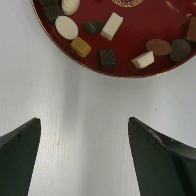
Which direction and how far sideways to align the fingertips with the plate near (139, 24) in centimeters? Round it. 9 cm right
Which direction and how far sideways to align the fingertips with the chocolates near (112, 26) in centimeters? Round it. 4 cm right
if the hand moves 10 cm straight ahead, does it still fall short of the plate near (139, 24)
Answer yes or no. Yes
